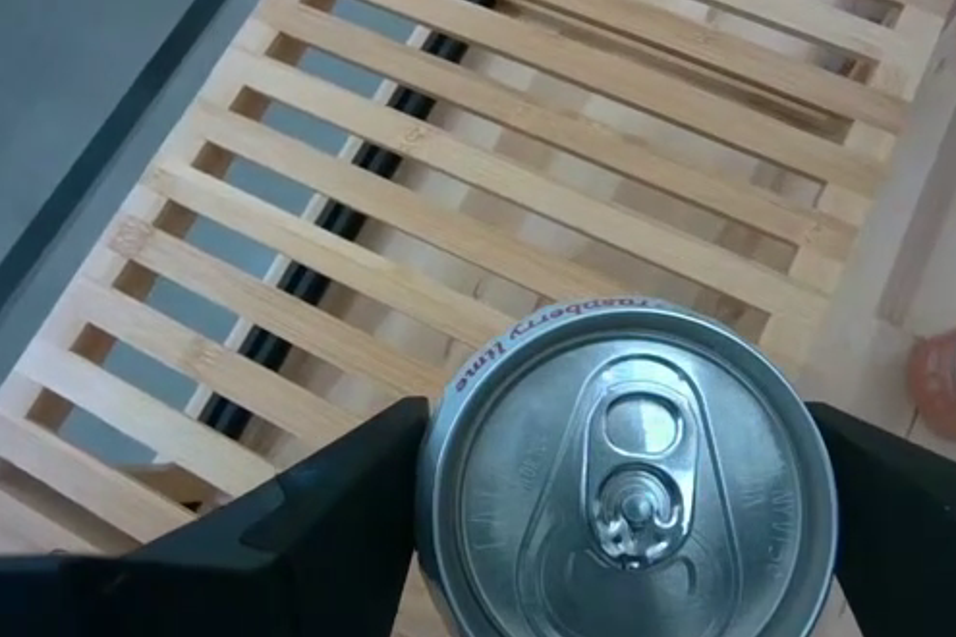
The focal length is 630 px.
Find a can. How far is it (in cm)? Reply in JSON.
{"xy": [626, 504], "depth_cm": 8.3}
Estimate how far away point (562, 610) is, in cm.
8.2
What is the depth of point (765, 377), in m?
0.090
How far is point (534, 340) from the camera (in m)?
0.088
